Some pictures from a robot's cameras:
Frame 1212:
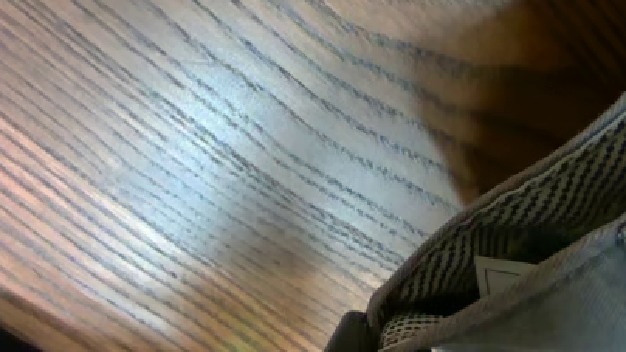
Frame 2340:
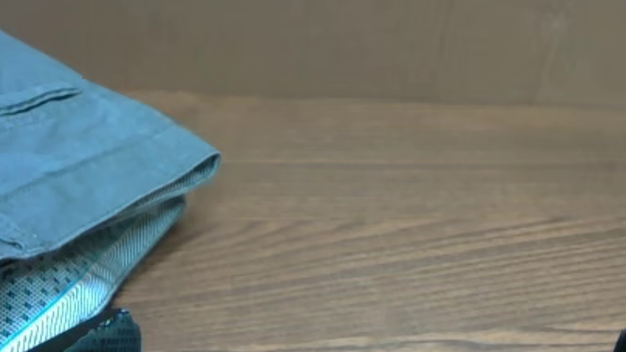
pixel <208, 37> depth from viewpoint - 22.6 inches
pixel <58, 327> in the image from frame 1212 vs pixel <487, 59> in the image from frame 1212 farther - pixel <58, 327> in the image from frame 1212
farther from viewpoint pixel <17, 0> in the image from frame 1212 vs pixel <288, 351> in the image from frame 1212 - pixel <288, 351> in the image from frame 1212
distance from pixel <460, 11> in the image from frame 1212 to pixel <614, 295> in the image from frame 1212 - 2.8 inches
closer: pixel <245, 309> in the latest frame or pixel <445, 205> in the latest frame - pixel <245, 309> in the latest frame
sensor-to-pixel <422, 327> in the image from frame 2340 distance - 12.6 inches
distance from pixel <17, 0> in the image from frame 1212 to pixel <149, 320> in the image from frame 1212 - 4.4 inches
